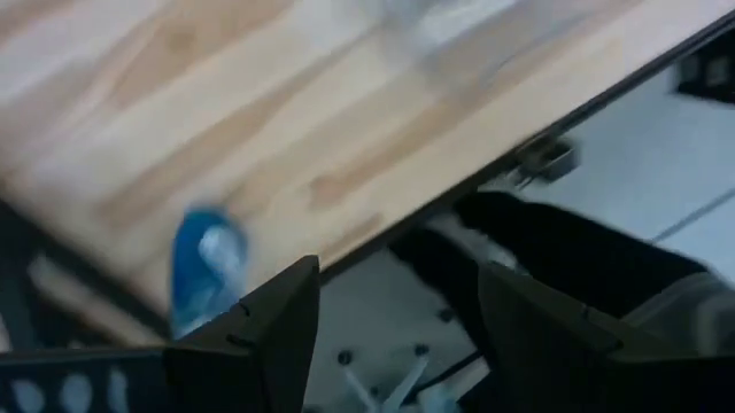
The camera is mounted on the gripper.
What distance separates pixel [6, 176] from the camera (centimeters)? A rough figure will do.
30 centimetres.

Work out whether pixel [473, 104] or pixel [263, 358] is the more distant one.
Pixel [473, 104].

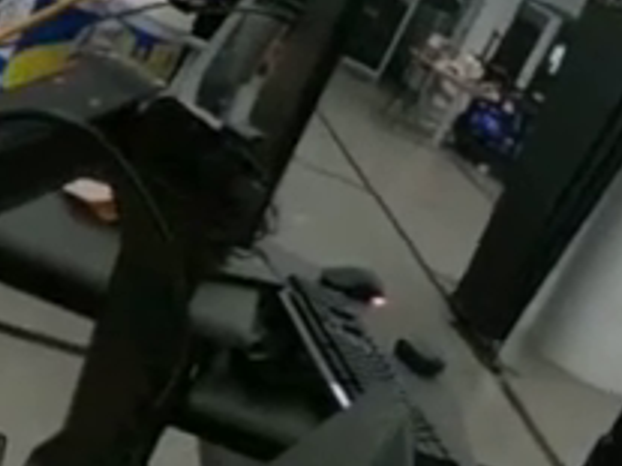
What distance separates pixel [262, 377] from the camera (centimeters)? A rough figure will do.
107 centimetres.

Work out whether pixel [259, 338] or pixel [157, 410] is the more distant one.
Pixel [259, 338].

